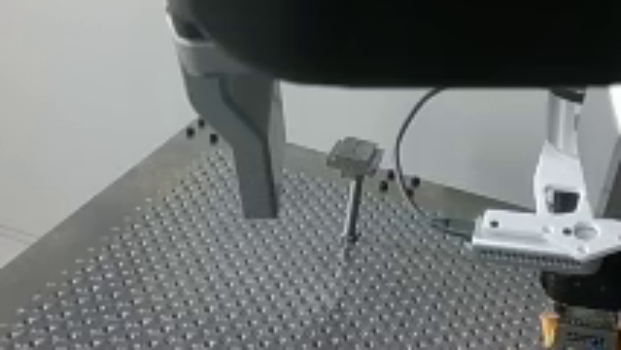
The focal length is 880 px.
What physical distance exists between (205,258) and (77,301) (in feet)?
0.413

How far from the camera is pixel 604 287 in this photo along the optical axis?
623 mm

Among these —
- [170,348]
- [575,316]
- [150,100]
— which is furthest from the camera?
[150,100]

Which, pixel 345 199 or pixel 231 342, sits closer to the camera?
pixel 231 342

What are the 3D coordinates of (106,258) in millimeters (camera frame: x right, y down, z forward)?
(-185, 75, 822)

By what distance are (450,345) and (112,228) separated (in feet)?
1.115

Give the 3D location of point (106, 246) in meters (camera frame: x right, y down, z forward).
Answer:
(-0.188, 0.066, 0.837)

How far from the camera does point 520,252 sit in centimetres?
55.0

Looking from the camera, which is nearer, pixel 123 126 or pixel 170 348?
pixel 170 348

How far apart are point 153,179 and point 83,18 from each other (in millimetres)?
809

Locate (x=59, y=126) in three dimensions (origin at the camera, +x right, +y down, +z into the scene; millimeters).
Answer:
(-495, -96, 1795)

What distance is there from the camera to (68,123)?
5.846 feet

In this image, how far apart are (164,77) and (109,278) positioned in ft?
2.966

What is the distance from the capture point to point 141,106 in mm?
1699

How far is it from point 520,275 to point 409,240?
11.6cm

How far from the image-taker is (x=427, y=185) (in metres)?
1.002

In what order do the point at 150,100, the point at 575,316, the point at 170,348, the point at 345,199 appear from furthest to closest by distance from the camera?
1. the point at 150,100
2. the point at 345,199
3. the point at 170,348
4. the point at 575,316

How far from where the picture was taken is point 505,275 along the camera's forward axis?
863 mm

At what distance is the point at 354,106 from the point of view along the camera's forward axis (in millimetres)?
1508

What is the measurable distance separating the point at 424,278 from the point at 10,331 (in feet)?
1.199

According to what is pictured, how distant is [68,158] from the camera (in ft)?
5.979

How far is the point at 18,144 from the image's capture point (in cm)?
185.6

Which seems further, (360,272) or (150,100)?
(150,100)
